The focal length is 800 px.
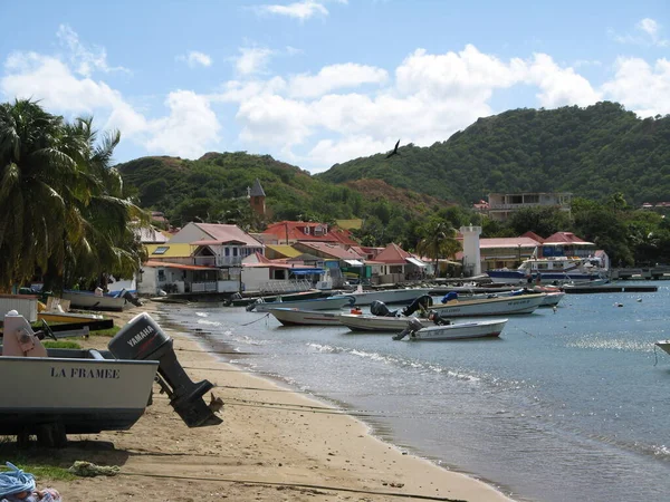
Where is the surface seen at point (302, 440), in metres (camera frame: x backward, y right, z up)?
(-13.54, -0.56, -3.21)

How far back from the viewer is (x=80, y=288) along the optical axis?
167 feet

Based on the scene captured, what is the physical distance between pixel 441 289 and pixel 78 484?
69.8 m

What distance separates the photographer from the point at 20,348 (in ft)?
35.1

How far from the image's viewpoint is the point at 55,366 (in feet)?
33.0

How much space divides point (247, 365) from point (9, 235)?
9.91 m

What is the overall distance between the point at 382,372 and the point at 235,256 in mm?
56153

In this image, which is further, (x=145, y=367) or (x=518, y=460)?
(x=518, y=460)

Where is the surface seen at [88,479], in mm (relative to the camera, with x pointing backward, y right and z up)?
(-8930, -2758, -2558)

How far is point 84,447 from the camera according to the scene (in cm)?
1060

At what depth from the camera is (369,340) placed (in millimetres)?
35000

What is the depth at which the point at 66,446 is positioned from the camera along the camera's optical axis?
10516mm

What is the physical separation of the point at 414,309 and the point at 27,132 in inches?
766

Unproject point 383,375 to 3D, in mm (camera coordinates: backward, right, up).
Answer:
(-23641, 1440, -3692)

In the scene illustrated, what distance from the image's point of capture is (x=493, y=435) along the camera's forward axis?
14945mm

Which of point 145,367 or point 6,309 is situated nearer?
point 145,367

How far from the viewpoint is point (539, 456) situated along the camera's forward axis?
525 inches

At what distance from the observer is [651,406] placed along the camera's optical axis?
59.9ft

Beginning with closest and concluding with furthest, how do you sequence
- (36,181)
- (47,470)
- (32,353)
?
(47,470) < (32,353) < (36,181)

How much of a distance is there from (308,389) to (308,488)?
1097 cm

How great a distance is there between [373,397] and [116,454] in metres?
9.76

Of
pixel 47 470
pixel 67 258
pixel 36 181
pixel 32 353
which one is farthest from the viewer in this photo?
pixel 67 258

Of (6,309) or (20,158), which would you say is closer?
(6,309)
